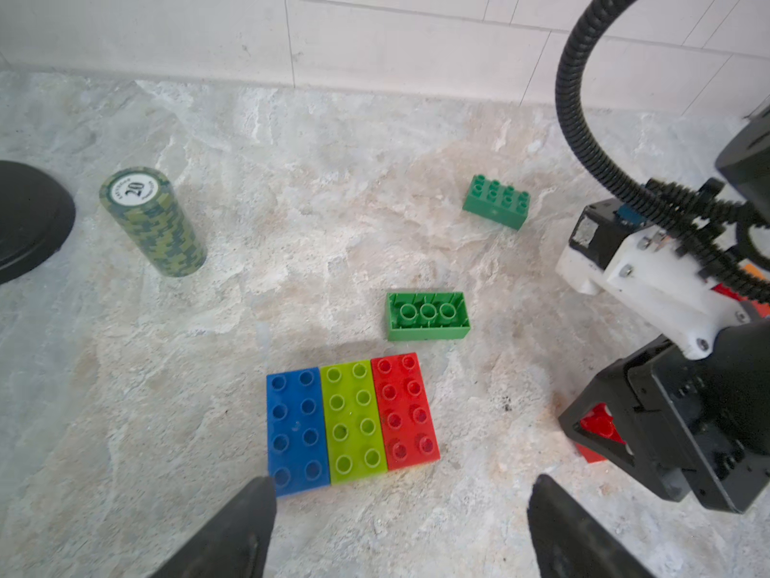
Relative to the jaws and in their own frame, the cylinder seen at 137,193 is 17 cm left, 5 cm up and 15 cm forward.
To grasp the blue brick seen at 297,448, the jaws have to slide left.
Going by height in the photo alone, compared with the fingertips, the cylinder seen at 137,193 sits higher.
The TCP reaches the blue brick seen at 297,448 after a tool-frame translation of 6 cm left, 6 cm down and 6 cm forward.
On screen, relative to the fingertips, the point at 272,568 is lower.
